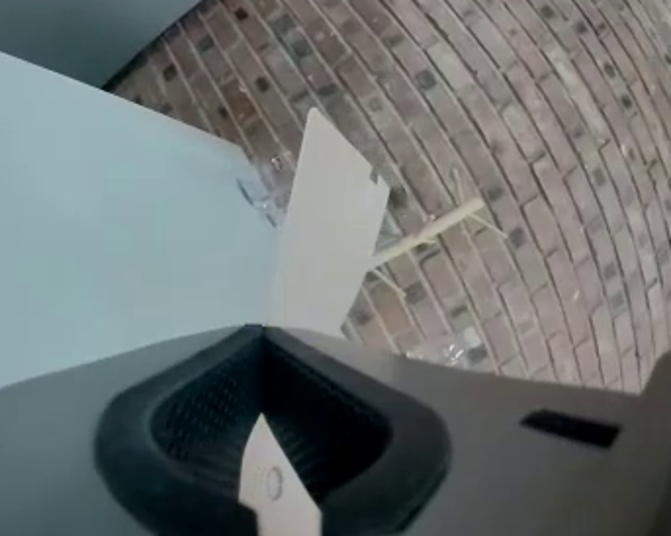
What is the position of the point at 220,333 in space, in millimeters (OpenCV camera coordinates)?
(-42, 26, 108)

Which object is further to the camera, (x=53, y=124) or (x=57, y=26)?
(x=57, y=26)

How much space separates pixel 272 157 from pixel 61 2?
510 millimetres

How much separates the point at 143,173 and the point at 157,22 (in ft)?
1.61

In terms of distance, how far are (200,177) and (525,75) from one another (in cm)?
66.3

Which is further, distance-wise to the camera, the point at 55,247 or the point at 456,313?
the point at 456,313

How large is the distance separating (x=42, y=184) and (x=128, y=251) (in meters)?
0.08

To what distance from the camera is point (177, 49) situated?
0.51m

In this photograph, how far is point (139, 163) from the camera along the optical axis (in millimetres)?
234

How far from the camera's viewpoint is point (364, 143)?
559mm

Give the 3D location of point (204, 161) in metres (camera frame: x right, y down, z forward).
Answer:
(-0.187, -0.150, 0.376)

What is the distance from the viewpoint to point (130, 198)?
0.21m

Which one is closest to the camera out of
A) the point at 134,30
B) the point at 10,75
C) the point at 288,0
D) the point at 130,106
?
the point at 10,75

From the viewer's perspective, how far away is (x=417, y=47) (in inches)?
19.72

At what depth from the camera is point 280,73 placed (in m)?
0.52

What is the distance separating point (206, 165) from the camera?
0.38 metres

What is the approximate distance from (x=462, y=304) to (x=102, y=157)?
0.66 meters

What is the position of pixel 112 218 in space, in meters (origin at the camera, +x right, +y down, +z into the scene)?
(-0.167, -0.030, 0.181)

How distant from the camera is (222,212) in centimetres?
37.0

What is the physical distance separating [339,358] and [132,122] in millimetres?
315

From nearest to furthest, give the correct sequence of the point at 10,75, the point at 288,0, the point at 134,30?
the point at 10,75, the point at 134,30, the point at 288,0

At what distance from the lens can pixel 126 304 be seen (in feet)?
0.57

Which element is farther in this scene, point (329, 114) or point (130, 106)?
point (329, 114)
